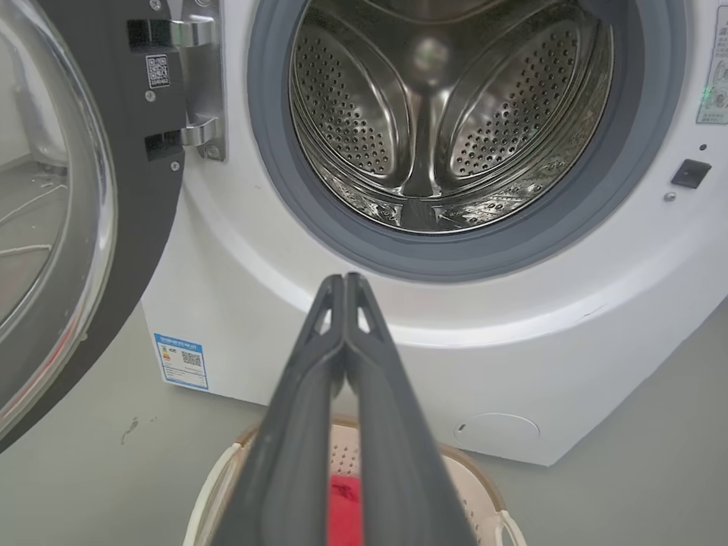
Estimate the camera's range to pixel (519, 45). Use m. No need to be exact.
0.61 metres
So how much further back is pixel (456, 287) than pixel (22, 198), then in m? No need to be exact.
0.19 metres
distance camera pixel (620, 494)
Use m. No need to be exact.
0.59 metres
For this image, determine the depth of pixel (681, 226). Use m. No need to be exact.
0.33 metres
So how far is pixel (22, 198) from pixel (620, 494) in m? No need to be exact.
0.82 metres
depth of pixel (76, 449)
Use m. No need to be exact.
0.50 metres
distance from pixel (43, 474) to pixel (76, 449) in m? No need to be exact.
0.04 metres
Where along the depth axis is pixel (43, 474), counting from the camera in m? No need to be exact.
0.47 metres
